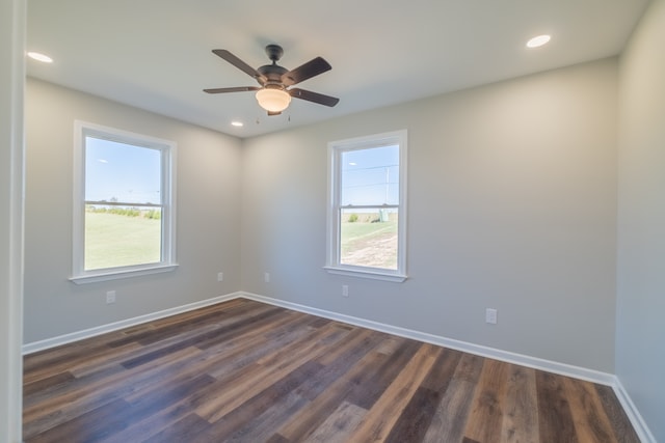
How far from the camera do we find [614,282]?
2402 millimetres

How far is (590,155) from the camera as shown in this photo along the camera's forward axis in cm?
247

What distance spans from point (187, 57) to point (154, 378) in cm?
257

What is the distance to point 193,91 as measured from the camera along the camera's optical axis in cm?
312

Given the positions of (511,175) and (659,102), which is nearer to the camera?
(659,102)

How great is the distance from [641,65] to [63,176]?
4.76 metres

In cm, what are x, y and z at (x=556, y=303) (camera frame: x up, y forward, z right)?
(-69, 260, 188)

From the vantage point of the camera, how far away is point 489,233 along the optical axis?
2.88 metres

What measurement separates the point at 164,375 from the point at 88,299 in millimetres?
1457

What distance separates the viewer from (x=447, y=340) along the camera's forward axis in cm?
309

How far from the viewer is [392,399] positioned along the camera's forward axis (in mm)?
2215

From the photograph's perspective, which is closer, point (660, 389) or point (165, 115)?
point (660, 389)

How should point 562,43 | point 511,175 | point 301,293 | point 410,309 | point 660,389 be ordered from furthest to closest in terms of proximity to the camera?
point 301,293 > point 410,309 > point 511,175 > point 562,43 > point 660,389

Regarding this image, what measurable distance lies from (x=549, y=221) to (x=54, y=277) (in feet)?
15.0

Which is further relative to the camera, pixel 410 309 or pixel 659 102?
pixel 410 309

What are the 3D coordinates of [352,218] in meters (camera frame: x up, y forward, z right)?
(0.04, 3.88, 0.25)

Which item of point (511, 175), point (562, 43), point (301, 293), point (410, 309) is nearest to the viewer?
point (562, 43)

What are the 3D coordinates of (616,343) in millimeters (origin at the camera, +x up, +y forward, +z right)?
(-942, 2381, 2183)

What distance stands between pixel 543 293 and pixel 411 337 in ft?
4.30

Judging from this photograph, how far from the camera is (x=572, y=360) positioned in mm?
2543

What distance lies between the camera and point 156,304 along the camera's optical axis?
3793mm

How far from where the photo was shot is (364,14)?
199 centimetres

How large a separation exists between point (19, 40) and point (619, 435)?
3021mm
